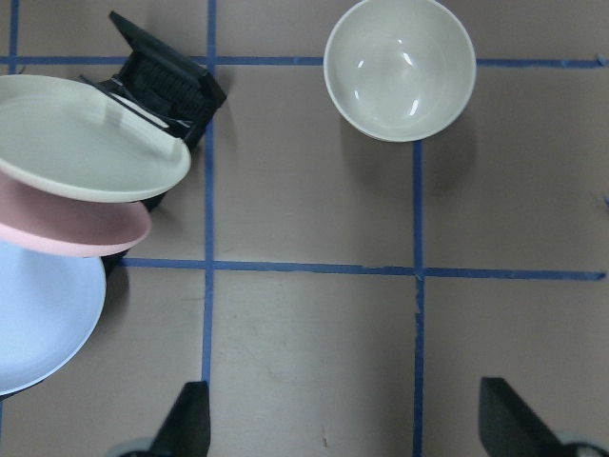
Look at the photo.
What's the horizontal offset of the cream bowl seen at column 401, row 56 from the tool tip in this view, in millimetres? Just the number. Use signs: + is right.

+90

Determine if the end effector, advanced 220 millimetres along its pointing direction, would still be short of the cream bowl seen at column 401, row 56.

Yes.

